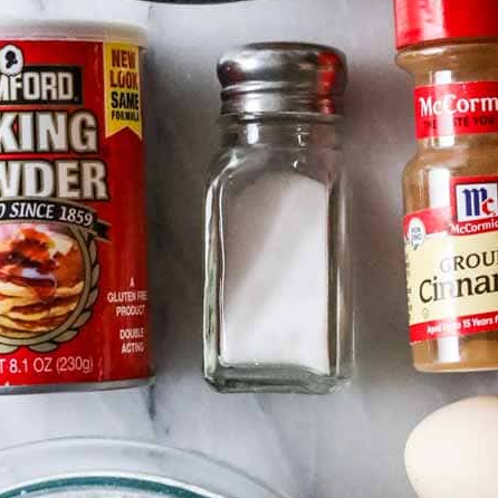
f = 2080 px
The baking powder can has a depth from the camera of fifty-seven centimetres.
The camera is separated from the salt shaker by sixty centimetres.
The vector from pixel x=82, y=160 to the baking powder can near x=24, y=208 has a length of two centimetres.
